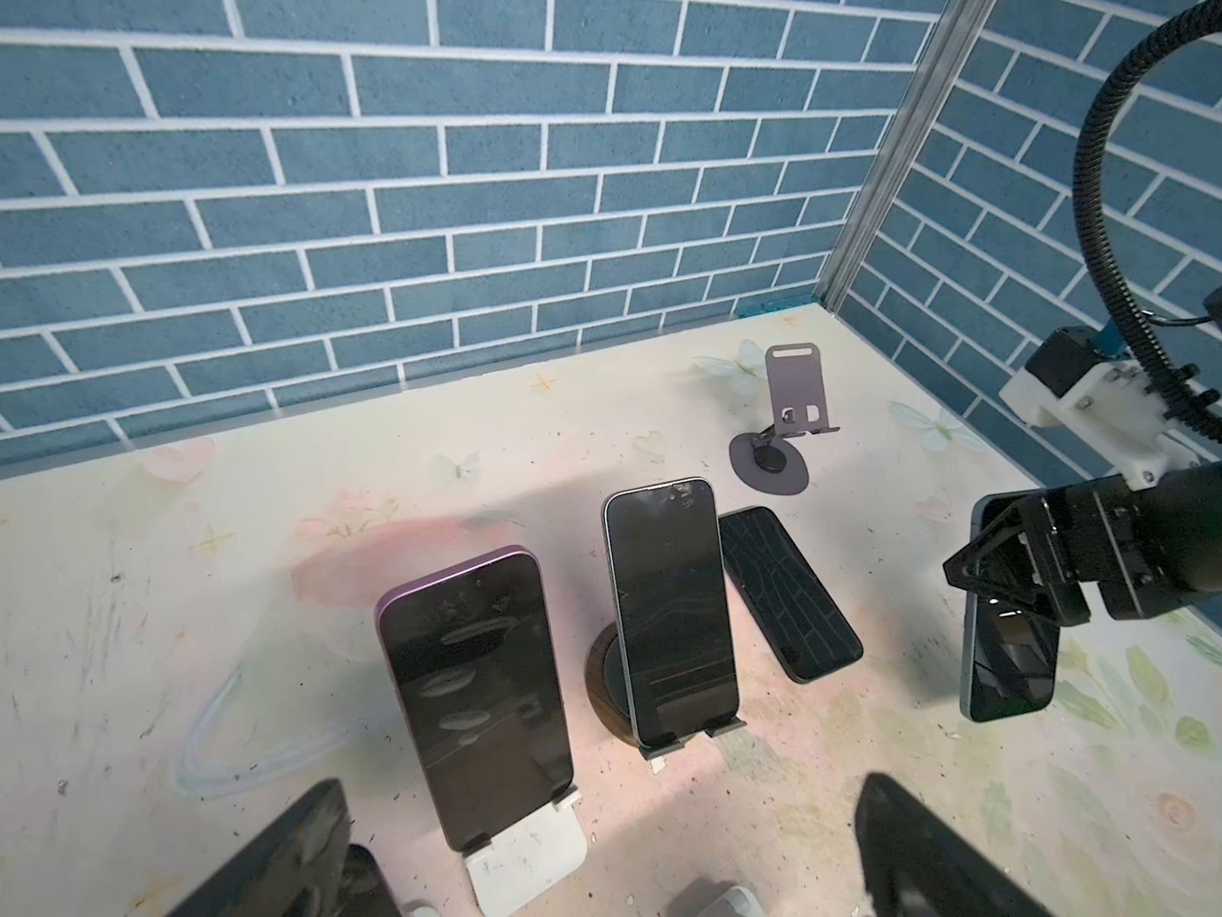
How much jaw opening does the purple phone @ [461, 625] require (inches)?
Answer:
roughly 2.7 inches
Give the depth of the purple-grey stand @ [767, 463] relative to the camera. Use inches.
Answer:
roughly 20.6 inches
What's the 3D distance the purple-grey stand @ [767, 463] to the black phone @ [808, 632] (inches)?
Answer:
roughly 6.9 inches
